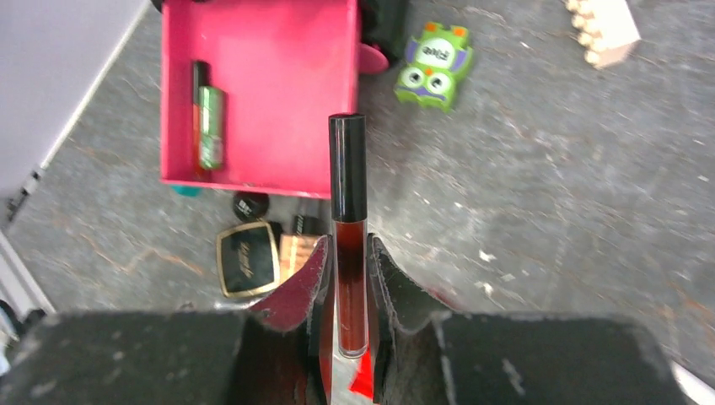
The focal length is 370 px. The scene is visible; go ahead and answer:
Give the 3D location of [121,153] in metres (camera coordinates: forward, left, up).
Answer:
(0.437, 0.283, 0.061)

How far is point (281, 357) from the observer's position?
0.048m

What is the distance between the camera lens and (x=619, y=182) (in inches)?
10.51

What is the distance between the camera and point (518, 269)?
281 millimetres

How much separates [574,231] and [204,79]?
1.076 feet

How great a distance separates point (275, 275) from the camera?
1.072 feet

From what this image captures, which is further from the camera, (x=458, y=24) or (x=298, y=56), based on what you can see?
(x=458, y=24)

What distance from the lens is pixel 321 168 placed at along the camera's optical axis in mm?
289

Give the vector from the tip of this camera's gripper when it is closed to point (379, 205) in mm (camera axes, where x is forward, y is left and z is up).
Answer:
(175, -22, 15)

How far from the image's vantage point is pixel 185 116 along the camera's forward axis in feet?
1.053

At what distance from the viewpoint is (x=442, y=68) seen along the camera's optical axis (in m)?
0.304

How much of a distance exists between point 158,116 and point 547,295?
1.448 ft

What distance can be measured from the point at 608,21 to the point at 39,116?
2.196 ft

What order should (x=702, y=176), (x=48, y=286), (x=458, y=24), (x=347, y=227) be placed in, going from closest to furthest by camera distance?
(x=347, y=227)
(x=702, y=176)
(x=458, y=24)
(x=48, y=286)

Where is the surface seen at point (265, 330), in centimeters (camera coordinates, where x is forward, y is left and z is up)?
(4.1, 1.0, -1.4)

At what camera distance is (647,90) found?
27.0cm

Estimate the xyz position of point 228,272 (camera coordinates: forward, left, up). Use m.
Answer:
(0.343, 0.119, -0.065)

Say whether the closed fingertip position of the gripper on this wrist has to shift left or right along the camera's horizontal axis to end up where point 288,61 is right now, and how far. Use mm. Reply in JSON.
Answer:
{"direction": "left", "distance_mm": 52}

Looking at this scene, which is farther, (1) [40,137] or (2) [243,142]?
(1) [40,137]

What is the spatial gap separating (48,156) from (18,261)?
14.6cm

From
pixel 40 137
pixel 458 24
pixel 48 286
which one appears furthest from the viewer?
pixel 40 137

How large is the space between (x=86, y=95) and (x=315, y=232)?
0.391 m

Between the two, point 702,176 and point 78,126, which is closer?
point 702,176

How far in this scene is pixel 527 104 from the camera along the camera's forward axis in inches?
11.63

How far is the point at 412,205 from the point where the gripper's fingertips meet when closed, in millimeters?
173

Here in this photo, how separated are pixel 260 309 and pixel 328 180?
213 millimetres

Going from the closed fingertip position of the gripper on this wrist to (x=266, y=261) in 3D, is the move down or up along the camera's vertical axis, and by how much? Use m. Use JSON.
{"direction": "down", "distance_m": 0.036}
